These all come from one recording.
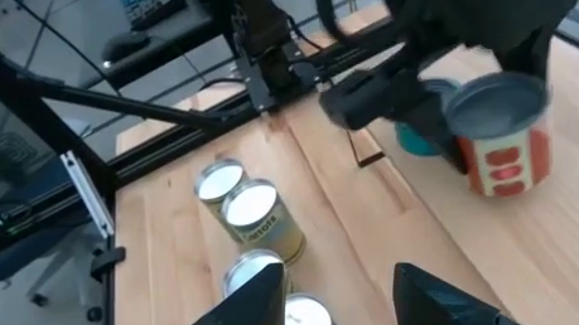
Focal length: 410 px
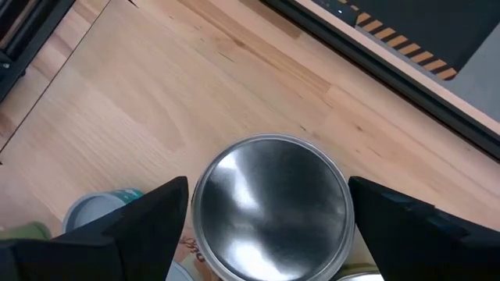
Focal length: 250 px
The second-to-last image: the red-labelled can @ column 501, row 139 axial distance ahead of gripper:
15.3 centimetres
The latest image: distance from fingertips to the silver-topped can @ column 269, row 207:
1.1 centimetres
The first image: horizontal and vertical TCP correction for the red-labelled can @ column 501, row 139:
10.9 centimetres right / 0.8 centimetres up
